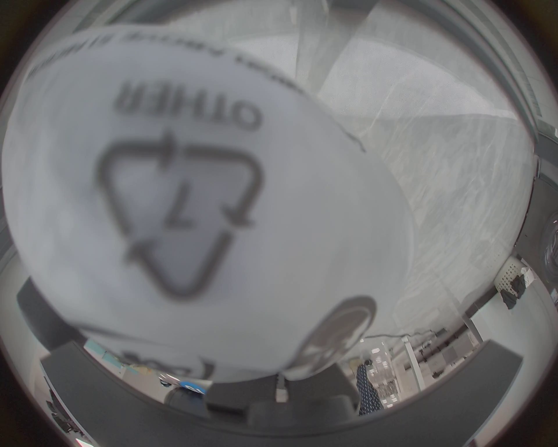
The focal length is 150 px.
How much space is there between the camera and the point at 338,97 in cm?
16.8

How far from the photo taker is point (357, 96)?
0.164 meters

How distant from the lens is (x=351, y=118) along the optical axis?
7.25 inches

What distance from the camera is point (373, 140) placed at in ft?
0.644

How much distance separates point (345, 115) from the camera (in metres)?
0.183

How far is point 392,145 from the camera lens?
19.7cm

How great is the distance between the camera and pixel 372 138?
195 millimetres

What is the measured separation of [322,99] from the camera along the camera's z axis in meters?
0.174

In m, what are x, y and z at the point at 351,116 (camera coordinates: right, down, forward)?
(0.109, -0.161, 0.182)

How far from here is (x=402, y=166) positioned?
211 millimetres
